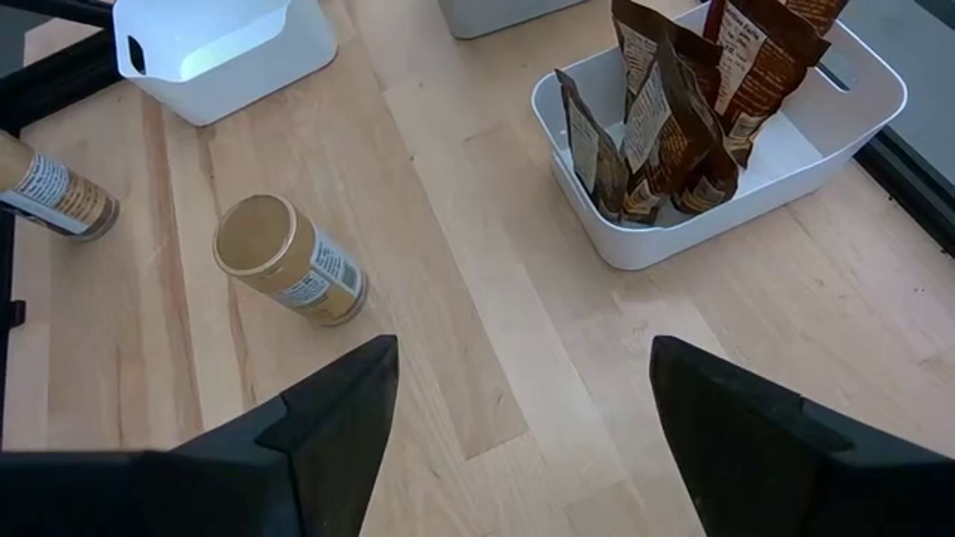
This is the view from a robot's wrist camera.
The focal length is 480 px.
Distance between end-effector fingertips and the white tray at (x=813, y=134)?
About 355 millimeters from the white tray at (x=813, y=134).
Which direction, left or right, aligns the end effector with the tan jar at (x=273, y=252)?
For the tan jar at (x=273, y=252), it's left.
If the gripper moves 430 millimeters in the direction it points, is it still short of the tan jar at (x=273, y=252), or not? Reply YES or NO.
NO
